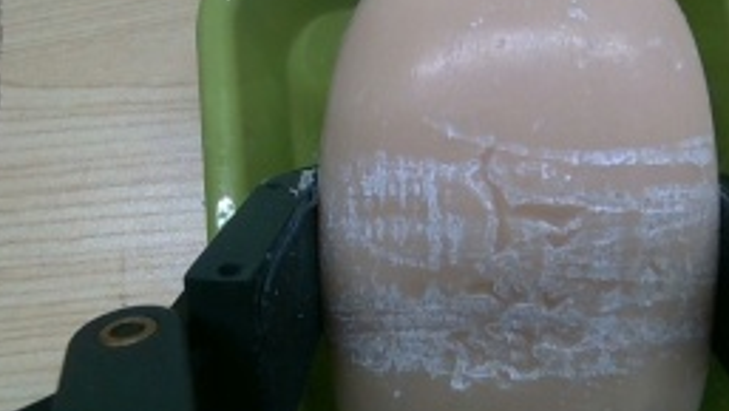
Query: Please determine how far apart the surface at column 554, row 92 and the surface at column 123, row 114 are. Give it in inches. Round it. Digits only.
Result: 4
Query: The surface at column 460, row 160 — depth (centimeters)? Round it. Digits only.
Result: 7
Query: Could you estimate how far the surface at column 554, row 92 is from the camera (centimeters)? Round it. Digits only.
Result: 7
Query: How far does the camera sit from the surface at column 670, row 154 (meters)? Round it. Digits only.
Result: 0.07
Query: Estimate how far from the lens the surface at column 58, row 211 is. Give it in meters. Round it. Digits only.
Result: 0.14
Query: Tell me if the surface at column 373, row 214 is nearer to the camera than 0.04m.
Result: no
